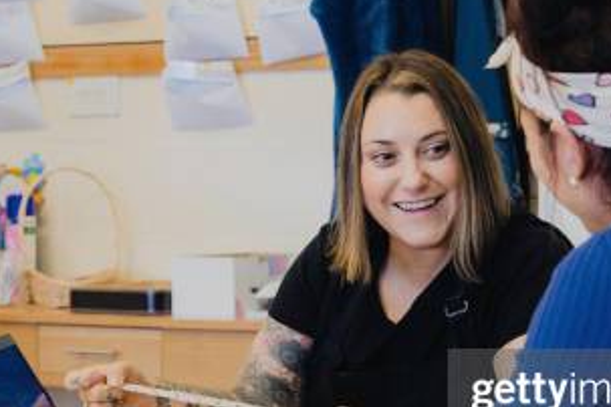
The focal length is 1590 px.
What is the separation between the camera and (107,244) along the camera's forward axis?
4.24m

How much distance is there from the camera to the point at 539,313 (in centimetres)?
142

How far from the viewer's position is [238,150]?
4084mm

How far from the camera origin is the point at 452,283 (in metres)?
2.47

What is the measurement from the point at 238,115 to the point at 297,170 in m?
0.21

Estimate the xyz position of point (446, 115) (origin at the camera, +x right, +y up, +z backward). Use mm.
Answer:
(224, 139, -2526)

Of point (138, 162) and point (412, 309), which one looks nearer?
point (412, 309)

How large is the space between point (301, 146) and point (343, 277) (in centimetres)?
150

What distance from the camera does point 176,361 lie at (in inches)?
147

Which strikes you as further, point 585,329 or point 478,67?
point 478,67

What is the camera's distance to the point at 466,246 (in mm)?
2462

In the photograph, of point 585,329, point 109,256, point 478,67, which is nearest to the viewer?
point 585,329

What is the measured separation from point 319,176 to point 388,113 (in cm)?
143

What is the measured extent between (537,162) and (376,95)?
1060 mm

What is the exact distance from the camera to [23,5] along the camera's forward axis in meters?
4.34

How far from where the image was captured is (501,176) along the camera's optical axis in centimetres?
252

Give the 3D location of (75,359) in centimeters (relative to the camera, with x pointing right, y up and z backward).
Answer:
(-56, -38, -387)

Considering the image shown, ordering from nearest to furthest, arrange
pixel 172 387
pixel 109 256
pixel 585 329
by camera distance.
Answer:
pixel 585 329 < pixel 172 387 < pixel 109 256

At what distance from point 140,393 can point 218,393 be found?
0.17 m

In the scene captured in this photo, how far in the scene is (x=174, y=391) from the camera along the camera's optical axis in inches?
86.5

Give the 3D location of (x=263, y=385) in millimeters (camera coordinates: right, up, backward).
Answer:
(-67, -288, -2505)

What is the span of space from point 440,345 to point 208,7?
1.84 m

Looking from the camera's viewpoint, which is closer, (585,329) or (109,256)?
(585,329)
